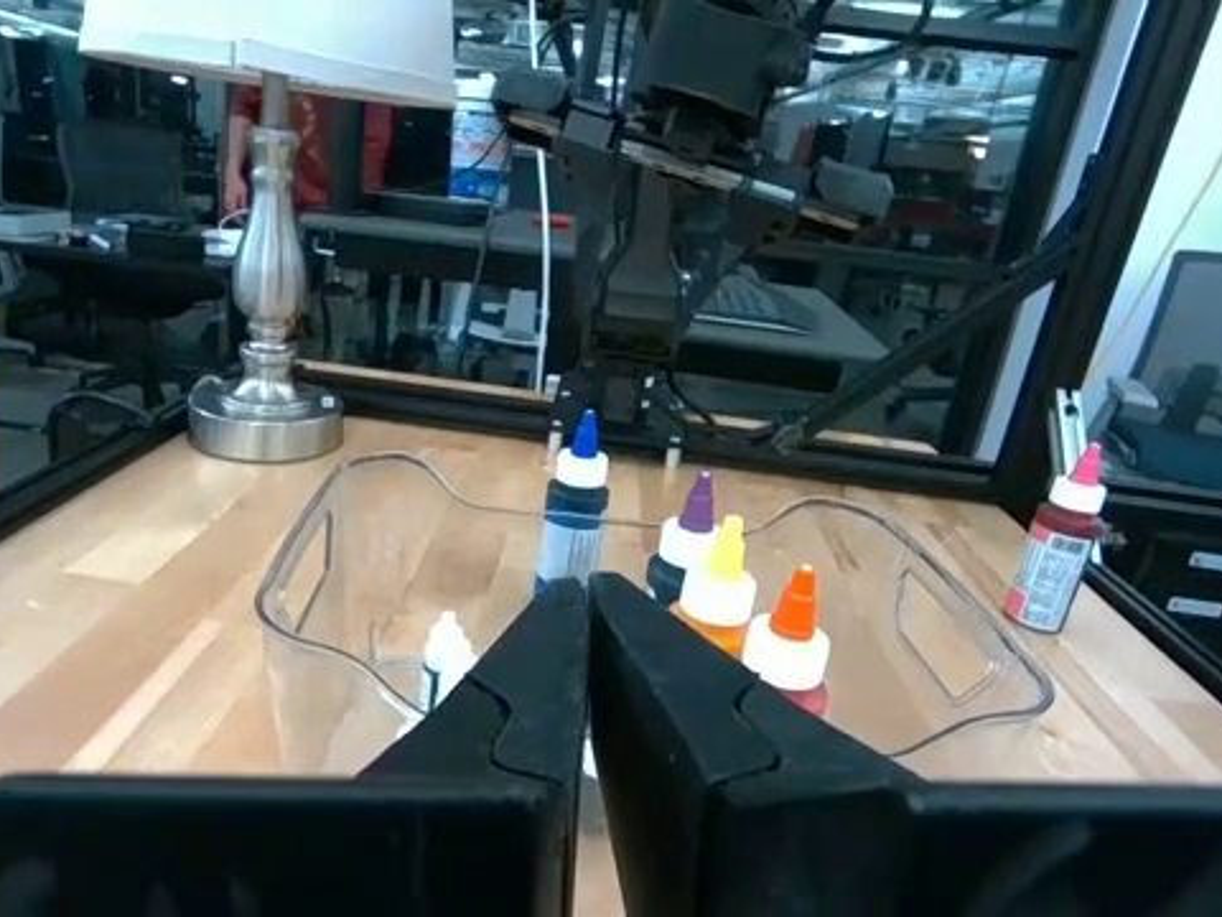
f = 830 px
Q1. Should a person facing the camera turn right to look at the tray near (400, 551)? Return JSON.
A1. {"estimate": "yes"}

Q2. If the small bottle near (1062, 533) got shoved away from the blue-tipped bottle near (576, 492), would it move to the right from the camera's view? Return JSON.
A2. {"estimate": "yes"}

Q3. If the blue-tipped bottle near (576, 492) should be pushed toward the small bottle near (1062, 533), do the fingers go on its left or right side in the camera image? Return JSON.
A3. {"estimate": "left"}

